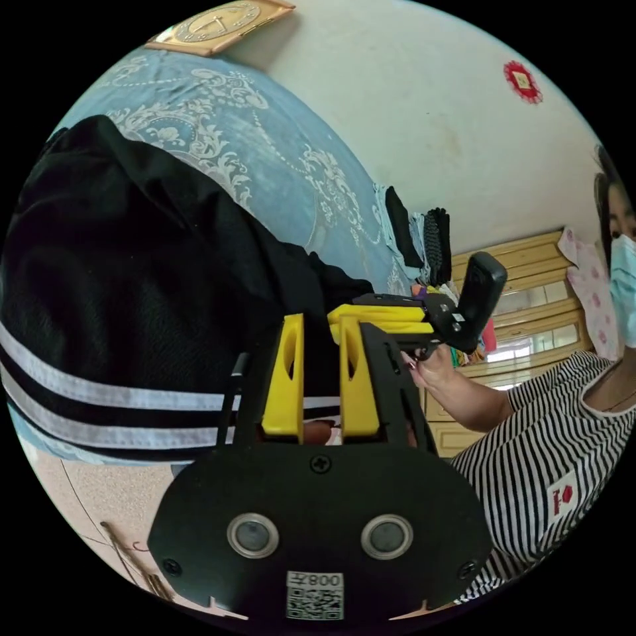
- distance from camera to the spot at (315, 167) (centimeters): 46.3
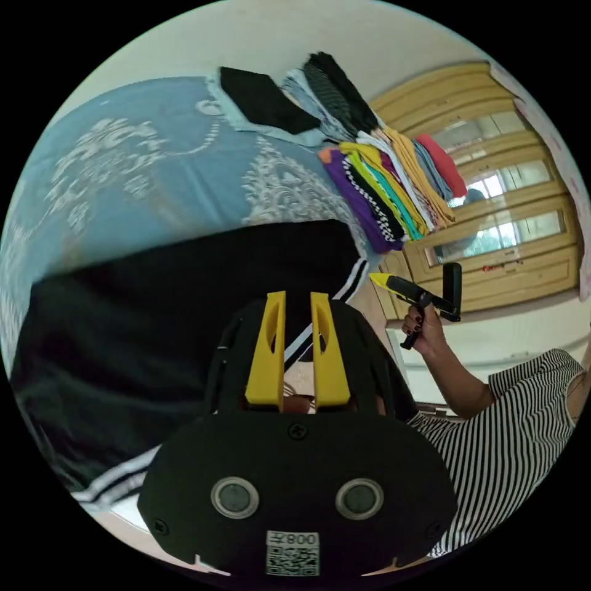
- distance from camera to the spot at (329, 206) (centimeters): 56.8
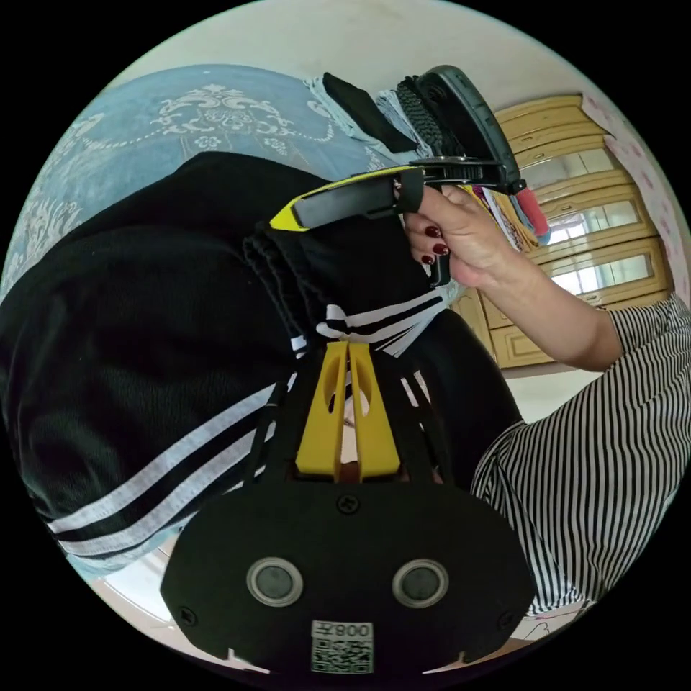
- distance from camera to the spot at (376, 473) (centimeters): 6.2
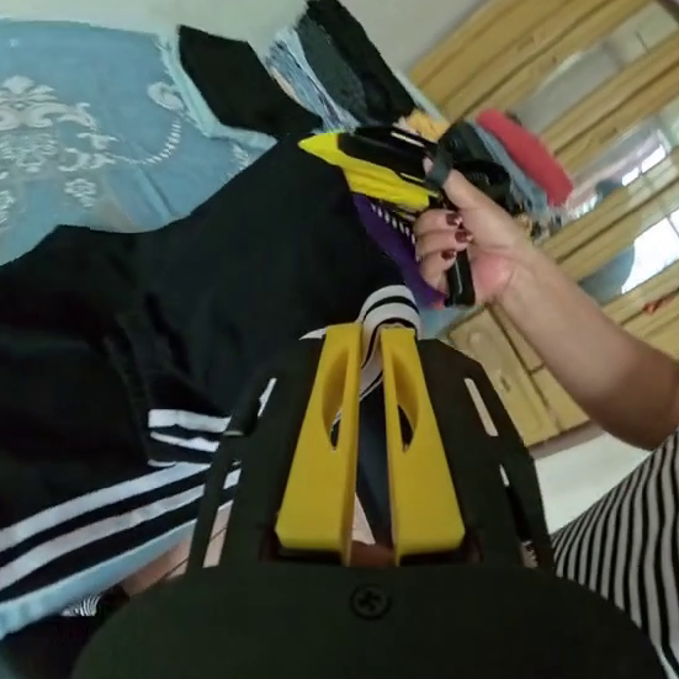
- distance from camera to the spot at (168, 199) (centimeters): 57.2
